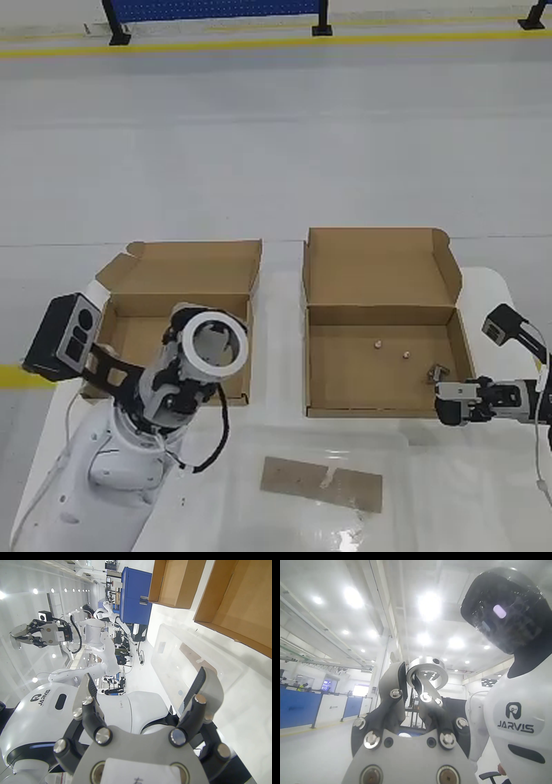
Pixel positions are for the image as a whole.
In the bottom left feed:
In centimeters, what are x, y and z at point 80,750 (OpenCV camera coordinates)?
(-4.0, 5.8, 6.4)

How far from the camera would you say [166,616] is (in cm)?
52.6

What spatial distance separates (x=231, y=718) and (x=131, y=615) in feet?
4.72

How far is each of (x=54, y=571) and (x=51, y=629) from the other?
5.90 meters

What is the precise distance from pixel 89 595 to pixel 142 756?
25.700 feet

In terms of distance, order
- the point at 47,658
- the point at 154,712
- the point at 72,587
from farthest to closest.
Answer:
the point at 72,587
the point at 47,658
the point at 154,712

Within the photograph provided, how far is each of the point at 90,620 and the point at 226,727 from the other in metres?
0.56

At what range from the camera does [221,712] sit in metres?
0.28

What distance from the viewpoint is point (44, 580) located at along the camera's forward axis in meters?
3.24

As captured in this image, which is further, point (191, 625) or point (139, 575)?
point (139, 575)

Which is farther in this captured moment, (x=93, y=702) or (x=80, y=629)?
(x=80, y=629)

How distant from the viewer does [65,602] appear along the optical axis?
4.57 m

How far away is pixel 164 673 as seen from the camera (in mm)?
445

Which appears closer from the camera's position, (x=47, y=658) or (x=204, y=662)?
(x=204, y=662)

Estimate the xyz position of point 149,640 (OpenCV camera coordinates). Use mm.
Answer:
(77, -185, 720)

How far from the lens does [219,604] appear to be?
0.875 feet

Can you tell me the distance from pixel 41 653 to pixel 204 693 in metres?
5.00

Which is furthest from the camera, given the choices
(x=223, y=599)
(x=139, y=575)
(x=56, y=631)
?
(x=139, y=575)

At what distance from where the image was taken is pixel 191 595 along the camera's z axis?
13.88 inches

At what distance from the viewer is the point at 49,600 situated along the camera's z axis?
142.79 inches

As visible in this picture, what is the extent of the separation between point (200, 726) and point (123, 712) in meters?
0.43

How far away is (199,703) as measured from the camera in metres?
0.07

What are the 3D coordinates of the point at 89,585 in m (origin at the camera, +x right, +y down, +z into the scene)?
(-2.960, -4.786, 5.665)
